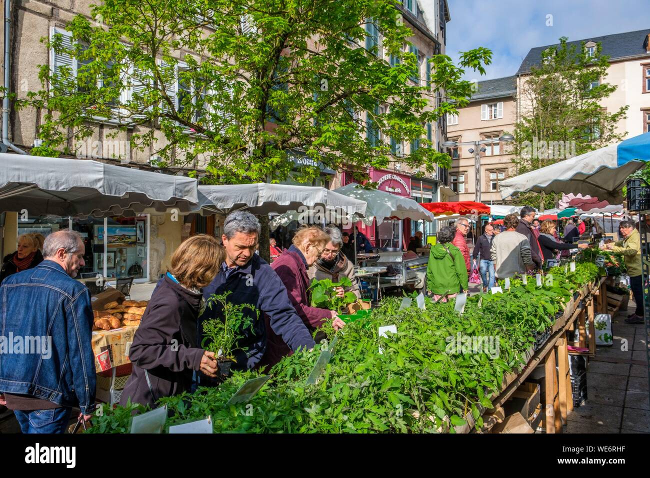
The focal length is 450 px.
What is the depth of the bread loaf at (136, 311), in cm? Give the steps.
Endpoints: (124, 310), (144, 311)
True span ≈ 22.0 cm
Span in the image = sqrt((144 - 124)^2 + (311 - 310)^2) = 20 px
Distance from the camera = focal length * true span / span in the image = 450 * 22.0 / 20 = 495.0 cm
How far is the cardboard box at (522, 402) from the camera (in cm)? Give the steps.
Endpoints: (504, 404), (540, 404)
True span ≈ 27.4 cm
Span in the image = 540 - 504 = 36 px
Distance from the camera = focal length * true span / span in the image = 450 * 27.4 / 36 = 342.5 cm
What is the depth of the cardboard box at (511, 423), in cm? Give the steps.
Endpoints: (493, 432), (534, 432)
True span ≈ 25.1 cm
Span in the image = 534 - 493 = 41 px
Distance from the camera = focal length * true span / span in the image = 450 * 25.1 / 41 = 275.5 cm
